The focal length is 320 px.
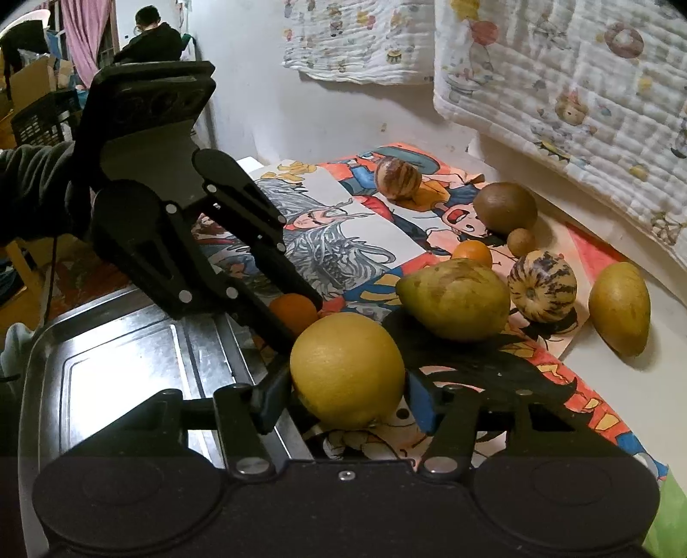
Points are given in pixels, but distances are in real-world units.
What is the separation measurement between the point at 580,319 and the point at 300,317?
8.46 inches

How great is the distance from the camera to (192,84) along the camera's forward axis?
152 millimetres

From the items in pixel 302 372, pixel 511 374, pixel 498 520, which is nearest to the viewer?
pixel 498 520

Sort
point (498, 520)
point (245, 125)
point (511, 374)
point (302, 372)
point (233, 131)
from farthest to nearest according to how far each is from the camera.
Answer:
point (233, 131)
point (245, 125)
point (511, 374)
point (302, 372)
point (498, 520)

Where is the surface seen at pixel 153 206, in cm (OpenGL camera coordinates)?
(-11.0, 5.1, -15.4)

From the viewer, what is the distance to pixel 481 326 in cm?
17.4

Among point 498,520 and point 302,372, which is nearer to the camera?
point 498,520

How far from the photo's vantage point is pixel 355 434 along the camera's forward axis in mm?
162

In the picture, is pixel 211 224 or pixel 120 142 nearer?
pixel 120 142

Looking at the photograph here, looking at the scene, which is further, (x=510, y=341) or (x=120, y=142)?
(x=510, y=341)

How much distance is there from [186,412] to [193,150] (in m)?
0.186

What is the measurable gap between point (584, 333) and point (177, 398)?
262mm

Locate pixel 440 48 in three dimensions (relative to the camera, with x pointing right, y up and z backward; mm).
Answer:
(90, 241, -234)

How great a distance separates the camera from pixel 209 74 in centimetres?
16.5

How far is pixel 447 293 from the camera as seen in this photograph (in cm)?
17.6

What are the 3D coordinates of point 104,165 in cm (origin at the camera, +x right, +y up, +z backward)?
(-14.0, 7.5, -13.5)

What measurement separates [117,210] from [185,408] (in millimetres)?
119

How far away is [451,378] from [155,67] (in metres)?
0.256

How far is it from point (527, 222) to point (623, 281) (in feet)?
0.378

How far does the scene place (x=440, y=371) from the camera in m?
0.186

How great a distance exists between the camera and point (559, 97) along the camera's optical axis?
194 millimetres

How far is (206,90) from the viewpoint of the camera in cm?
16.8

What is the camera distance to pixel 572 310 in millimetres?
216
